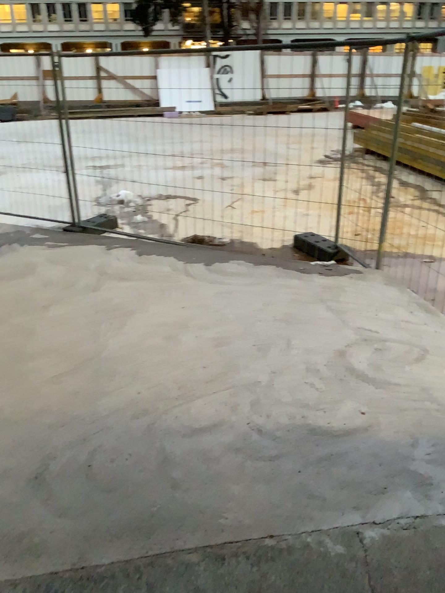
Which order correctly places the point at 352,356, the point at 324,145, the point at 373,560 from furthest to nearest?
the point at 324,145 > the point at 352,356 > the point at 373,560

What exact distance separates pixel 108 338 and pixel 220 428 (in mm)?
1170

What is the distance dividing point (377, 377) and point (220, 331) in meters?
1.00

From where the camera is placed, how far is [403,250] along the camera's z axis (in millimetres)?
3680

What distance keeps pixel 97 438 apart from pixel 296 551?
0.97 meters

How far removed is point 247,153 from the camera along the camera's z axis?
4.29 meters

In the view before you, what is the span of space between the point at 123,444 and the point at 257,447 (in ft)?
1.84

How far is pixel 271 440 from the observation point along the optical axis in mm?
2049

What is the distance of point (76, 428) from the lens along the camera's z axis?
7.13 ft

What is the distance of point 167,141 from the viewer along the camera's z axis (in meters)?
4.66

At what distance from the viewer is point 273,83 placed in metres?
3.97

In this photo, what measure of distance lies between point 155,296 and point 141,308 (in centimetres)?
22

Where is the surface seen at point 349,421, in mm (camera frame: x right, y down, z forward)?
(561, 575, 2148)

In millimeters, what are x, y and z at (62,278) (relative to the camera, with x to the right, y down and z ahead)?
(-1331, -101, 4117)

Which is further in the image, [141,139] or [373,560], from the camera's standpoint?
[141,139]

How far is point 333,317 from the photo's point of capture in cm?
318

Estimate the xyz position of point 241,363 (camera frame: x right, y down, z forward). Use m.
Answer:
(0.11, 0.40, 2.67)

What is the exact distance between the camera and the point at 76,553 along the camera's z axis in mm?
1545

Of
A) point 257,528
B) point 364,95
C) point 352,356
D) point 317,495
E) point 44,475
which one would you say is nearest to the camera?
point 257,528

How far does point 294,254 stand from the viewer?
4391mm

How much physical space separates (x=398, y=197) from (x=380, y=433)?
212 cm

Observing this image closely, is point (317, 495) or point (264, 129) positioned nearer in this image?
point (317, 495)

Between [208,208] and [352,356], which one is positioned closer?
[352,356]
